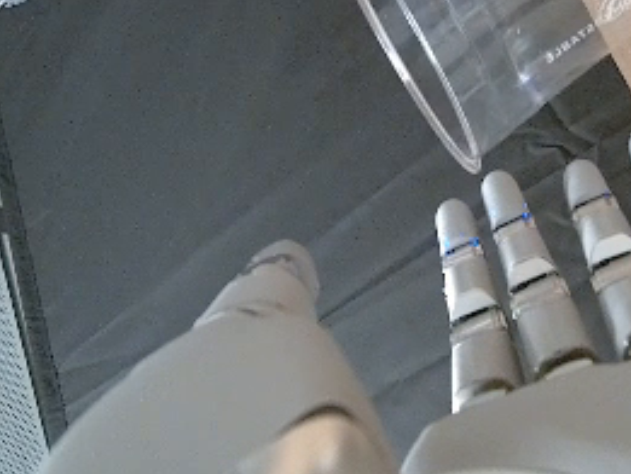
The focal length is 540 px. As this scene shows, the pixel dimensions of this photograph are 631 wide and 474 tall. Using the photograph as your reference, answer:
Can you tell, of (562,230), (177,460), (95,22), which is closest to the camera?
(177,460)

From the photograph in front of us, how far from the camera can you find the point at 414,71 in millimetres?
156

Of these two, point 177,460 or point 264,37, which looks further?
point 264,37

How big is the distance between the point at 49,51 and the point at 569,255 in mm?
899

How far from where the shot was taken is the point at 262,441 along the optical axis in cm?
5.6

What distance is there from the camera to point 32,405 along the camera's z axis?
167.7 cm

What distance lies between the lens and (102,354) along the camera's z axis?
2.812 feet

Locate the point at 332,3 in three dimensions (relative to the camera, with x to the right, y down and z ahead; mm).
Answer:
(28, -276, 714)

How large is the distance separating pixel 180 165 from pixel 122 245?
13.6cm

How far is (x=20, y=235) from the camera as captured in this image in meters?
1.006

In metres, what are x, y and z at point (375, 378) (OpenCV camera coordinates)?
(0.072, 0.147, 0.613)

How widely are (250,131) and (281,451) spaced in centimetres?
72.7

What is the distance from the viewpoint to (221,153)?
2.582ft

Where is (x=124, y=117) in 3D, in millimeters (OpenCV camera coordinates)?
(-259, -162, 908)

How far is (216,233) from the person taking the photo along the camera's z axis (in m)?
0.771

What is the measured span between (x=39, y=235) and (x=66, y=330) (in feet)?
0.505

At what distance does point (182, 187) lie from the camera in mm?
819

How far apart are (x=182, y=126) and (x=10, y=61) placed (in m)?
0.423

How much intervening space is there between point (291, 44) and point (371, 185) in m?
0.222

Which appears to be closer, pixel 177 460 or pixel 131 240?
pixel 177 460

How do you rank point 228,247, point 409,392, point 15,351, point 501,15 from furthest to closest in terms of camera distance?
1. point 15,351
2. point 228,247
3. point 409,392
4. point 501,15

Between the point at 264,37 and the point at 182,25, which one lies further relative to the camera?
the point at 182,25

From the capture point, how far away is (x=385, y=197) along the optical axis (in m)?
0.630
